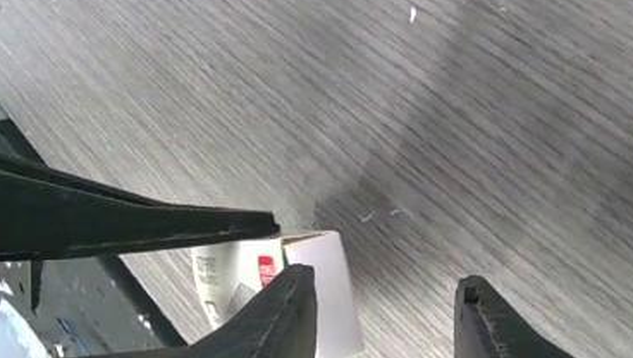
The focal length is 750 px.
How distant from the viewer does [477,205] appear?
16.6 cm

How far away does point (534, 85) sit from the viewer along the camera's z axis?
14.6 centimetres

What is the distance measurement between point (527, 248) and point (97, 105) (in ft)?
0.666

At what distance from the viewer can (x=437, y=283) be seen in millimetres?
182

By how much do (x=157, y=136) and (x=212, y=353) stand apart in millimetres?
186

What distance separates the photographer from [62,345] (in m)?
0.393

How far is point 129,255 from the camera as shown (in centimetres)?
31.9

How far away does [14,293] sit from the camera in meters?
0.435

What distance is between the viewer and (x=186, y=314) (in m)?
0.293

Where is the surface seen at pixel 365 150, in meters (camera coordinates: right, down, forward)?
(0.013, -0.007, 0.190)

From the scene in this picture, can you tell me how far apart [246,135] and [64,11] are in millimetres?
122

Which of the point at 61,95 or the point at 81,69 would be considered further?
the point at 61,95

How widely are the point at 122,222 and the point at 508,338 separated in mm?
94

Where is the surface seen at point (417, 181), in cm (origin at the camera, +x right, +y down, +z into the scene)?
(2.5, 0.1, 17.9)

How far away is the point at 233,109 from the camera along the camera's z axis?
0.232m

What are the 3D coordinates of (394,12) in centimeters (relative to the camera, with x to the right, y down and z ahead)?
(1.8, -3.8, 17.1)

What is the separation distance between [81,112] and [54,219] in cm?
17.5

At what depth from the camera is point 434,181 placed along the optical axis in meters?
0.175

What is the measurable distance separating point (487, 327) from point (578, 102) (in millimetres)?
58
